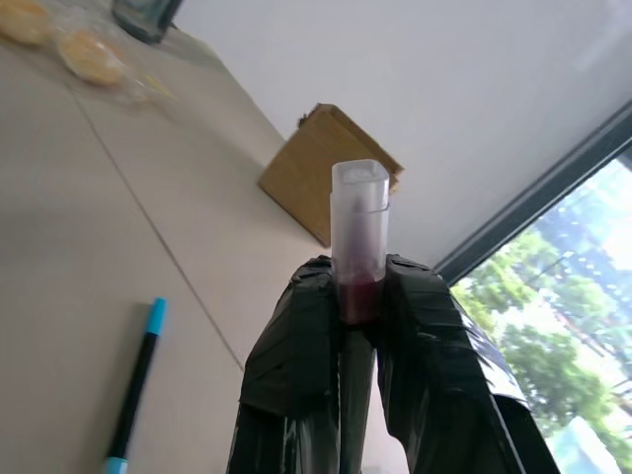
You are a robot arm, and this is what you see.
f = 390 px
(1) Camera-to-surface at (161, 417) range?
Solution: 23.1 cm
(2) From where this photo was taken, how far away is the surface at (201, 294)?
Solution: 32.5 cm
(3) How much farther from the viewer is the surface at (262, 211) than the surface at (138, 244)?
Solution: 18.1 cm
(4) What's the straight distance from the surface at (513, 161) over to the surface at (201, 294)?
Solution: 78.8 cm
(5) camera to the surface at (513, 161) longer than camera to the surface at (60, 80)? Yes or no?
Solution: yes
